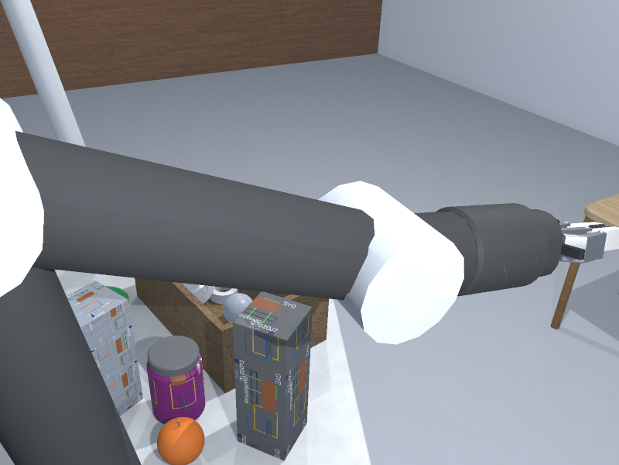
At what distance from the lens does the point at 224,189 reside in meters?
0.341

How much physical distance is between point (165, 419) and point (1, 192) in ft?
2.055

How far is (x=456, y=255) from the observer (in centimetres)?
40.9

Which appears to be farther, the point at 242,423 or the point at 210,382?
the point at 210,382

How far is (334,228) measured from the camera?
380 mm

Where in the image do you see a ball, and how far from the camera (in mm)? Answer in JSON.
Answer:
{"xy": [235, 305], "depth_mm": 974}

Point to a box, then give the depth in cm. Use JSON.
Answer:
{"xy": [271, 373], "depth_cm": 70.4}

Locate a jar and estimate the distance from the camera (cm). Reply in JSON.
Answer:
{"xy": [176, 378], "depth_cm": 76.9}

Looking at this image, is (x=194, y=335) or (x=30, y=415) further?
(x=194, y=335)

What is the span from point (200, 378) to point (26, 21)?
64.0 centimetres

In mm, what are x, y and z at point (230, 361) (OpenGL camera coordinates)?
(-116, -188, -850)

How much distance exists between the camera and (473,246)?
44.7cm

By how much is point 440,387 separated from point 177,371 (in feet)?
3.782

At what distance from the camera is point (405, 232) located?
1.298ft

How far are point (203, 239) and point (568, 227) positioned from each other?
0.383 m

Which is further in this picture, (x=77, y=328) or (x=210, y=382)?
(x=210, y=382)

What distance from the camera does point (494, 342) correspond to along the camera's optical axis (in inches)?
75.30

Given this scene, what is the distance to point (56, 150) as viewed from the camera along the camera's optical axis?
289 mm

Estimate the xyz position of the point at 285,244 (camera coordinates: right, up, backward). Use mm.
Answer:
(-15, -7, -355)

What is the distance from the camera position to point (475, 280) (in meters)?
0.454
